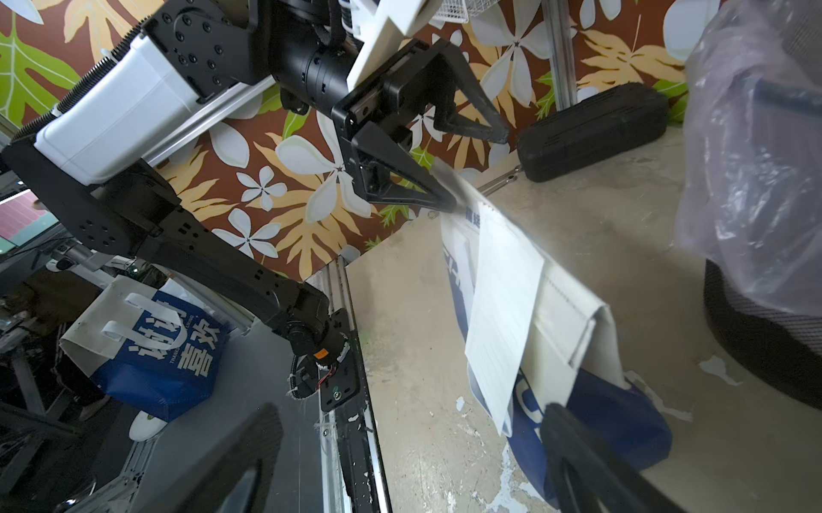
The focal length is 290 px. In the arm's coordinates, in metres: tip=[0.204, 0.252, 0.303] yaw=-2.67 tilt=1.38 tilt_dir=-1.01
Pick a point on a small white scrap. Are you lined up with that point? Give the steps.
Small white scrap: at (712, 366)
Spot straight below the gripper: below the image
Gap right in the image ≈ 0.208 m
Gap up in the image ≈ 0.123 m
Image right, in the arm's axes = (cos(yaw), sin(yaw)) = (cos(-2.67), sin(-2.67)) = (-0.891, -0.454)
Image up, in the arm's axes = (-sin(yaw), cos(yaw)) = (0.454, -0.891)
Move = gap right * image right + gap up * image up = 0.208 * (-0.891, -0.454) + 0.123 * (0.454, -0.891) = (-0.129, -0.204) m
New position = tip + move = (0.204, 0.252) + (-0.129, -0.204) = (0.075, 0.048) m
Distance to move = sqrt((-0.129)^2 + (-0.204)^2) = 0.241 m
Lined up (within 0.02 m)? 0.241 >= 0.02, so no
